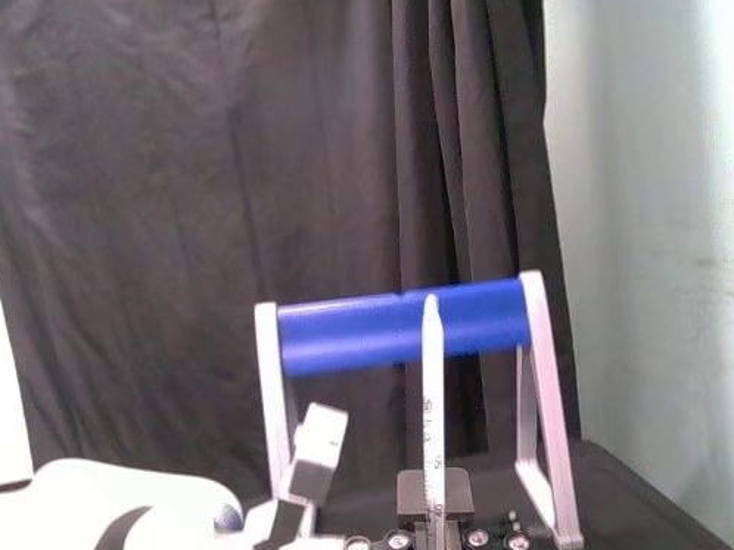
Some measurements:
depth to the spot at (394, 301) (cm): 59.8
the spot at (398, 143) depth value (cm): 109.1
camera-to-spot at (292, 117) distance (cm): 125.3
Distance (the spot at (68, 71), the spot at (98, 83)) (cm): 8.0
